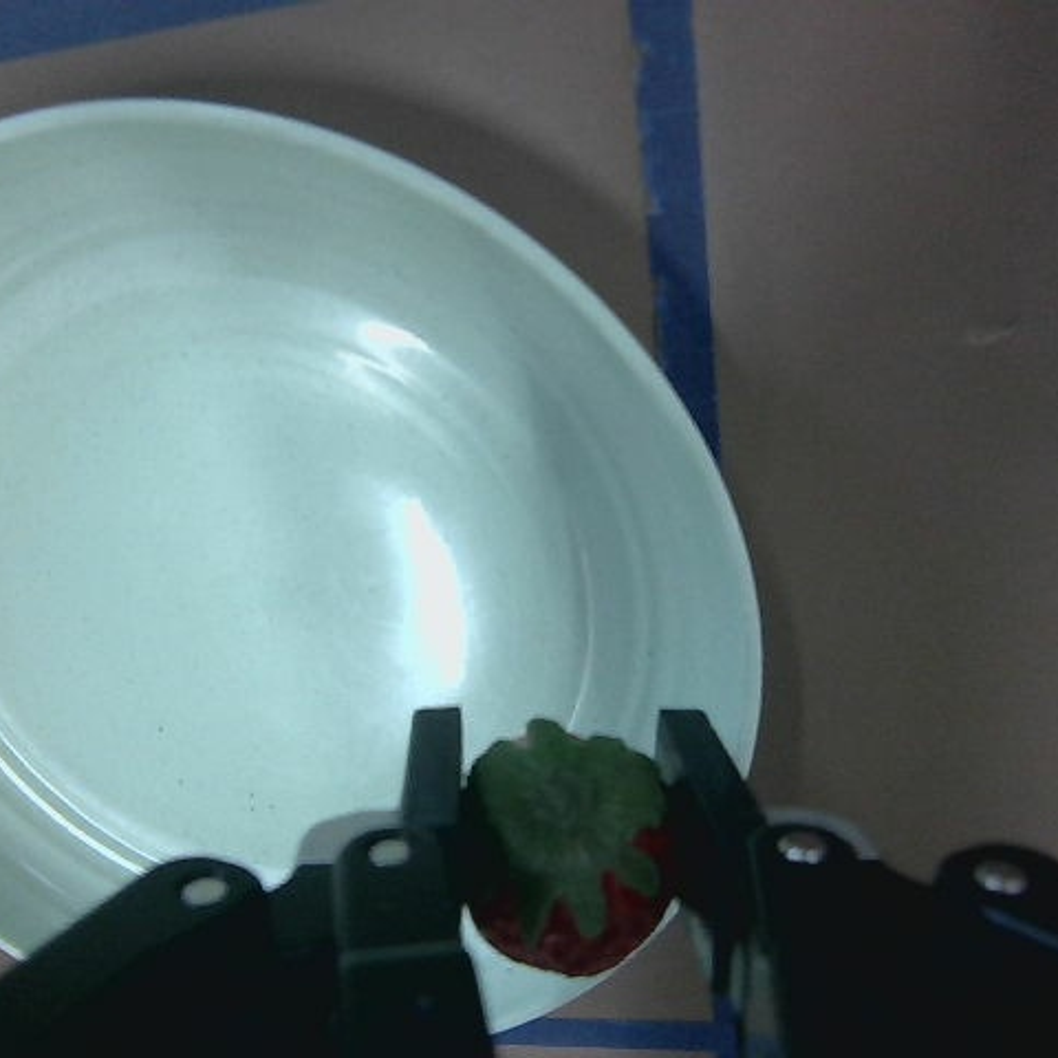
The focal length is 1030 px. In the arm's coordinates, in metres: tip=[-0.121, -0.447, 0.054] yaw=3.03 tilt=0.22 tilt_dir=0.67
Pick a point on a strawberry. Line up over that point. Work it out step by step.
Strawberry: pixel (567, 871)
Spot straight below the gripper: (565, 775)
Gap right in the image ≈ 0.004 m
Gap up in the image ≈ 0.003 m
Image right, in the arm's axes = (cos(yaw), sin(yaw)) = (cos(3.03), sin(3.03)) = (-0.994, 0.111)
Image up, in the arm's axes = (-sin(yaw), cos(yaw)) = (-0.111, -0.994)
Move = gap right × image right + gap up × image up = 0.004 × (-0.994, 0.111) + 0.003 × (-0.111, -0.994) = (-0.004, -0.003) m
Goal = tip + move = (-0.121, -0.447) + (-0.004, -0.003) = (-0.125, -0.450) m
Length of the move = √((-0.004)² + (-0.003)²) = 0.005 m
Already lined up (within 0.02 m)? 0.005 < 0.02, so yes
